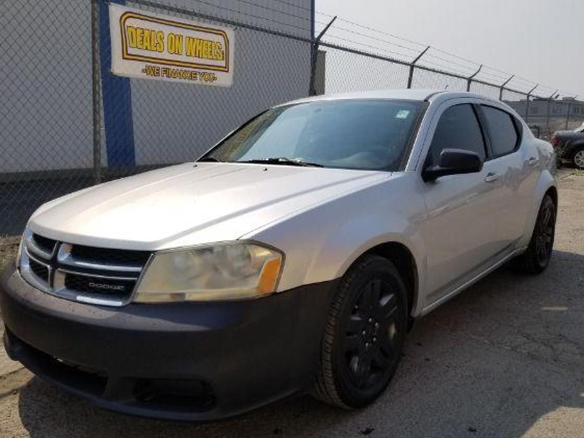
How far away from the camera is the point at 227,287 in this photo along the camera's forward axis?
7.10ft

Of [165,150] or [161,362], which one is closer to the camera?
[161,362]

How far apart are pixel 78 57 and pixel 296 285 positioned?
355 inches

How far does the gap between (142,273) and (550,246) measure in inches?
166

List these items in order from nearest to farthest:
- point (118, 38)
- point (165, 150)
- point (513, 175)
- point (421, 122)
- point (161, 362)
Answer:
1. point (161, 362)
2. point (421, 122)
3. point (513, 175)
4. point (118, 38)
5. point (165, 150)

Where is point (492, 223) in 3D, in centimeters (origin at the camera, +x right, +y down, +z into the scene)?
(139, 3, 385)

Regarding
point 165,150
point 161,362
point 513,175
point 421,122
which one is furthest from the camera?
point 165,150

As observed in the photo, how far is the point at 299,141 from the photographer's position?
11.7ft

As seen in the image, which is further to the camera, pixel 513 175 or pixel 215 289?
pixel 513 175

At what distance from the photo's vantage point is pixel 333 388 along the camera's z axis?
8.23ft

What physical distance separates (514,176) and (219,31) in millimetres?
4356

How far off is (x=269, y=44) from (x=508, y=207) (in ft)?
32.3

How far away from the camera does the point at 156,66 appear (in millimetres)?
6378

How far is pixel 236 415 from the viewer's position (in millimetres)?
2173

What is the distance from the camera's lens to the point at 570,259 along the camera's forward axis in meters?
5.57

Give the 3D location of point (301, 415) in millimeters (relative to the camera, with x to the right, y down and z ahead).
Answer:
(49, 959, 2712)

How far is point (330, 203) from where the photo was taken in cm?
253

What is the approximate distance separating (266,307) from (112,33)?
4.57 metres

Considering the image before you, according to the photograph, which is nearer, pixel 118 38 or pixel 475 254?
pixel 475 254

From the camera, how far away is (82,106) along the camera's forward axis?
32.9ft

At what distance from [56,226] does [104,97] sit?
829 centimetres

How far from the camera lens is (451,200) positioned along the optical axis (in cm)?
331

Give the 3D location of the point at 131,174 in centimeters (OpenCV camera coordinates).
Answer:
(-275, -77, 970)
